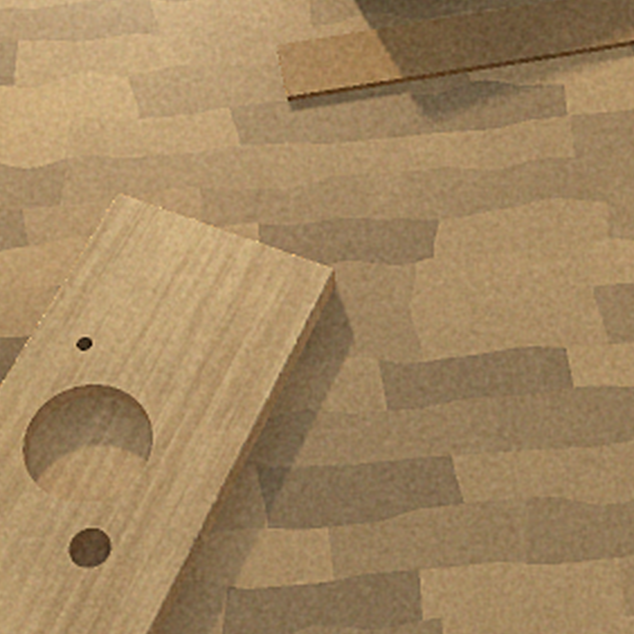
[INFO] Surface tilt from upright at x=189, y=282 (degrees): 90 degrees
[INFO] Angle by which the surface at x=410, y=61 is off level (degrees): 0 degrees
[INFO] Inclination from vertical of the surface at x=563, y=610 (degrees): 90 degrees
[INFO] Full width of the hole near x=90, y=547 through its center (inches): 0.6 inches
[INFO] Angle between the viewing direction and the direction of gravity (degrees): 31 degrees
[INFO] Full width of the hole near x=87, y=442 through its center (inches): 1.8 inches
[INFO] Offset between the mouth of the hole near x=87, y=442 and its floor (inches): 0.3 inches
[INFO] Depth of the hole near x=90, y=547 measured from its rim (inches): 0.4 inches
